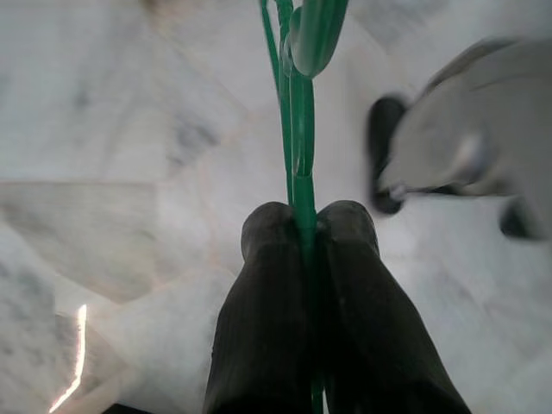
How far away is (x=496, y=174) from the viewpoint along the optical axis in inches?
8.49

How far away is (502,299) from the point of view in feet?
2.001

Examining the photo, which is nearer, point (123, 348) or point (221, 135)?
point (221, 135)

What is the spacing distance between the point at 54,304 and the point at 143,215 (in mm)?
291

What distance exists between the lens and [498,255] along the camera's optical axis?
0.592 m

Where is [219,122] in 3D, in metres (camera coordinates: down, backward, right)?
(-0.154, -0.594, -0.097)

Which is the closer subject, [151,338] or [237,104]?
[237,104]

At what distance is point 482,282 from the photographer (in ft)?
1.992

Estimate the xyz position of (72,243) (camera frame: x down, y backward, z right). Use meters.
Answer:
(0.065, -0.681, -0.404)

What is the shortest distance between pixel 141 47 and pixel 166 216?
30.2 cm

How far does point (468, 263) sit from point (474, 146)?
459 mm

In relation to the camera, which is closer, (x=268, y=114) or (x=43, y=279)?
(x=268, y=114)

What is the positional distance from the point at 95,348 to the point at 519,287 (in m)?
0.834

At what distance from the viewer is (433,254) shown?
60.7cm

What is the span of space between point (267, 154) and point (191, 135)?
0.456 ft

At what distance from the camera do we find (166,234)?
0.647 metres

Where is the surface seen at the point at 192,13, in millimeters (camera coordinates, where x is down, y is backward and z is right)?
(-330, -567, -138)

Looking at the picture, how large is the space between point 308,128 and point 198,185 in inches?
21.98

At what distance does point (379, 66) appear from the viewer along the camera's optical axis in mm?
546

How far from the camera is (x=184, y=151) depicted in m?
0.612

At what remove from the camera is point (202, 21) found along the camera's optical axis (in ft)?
1.859
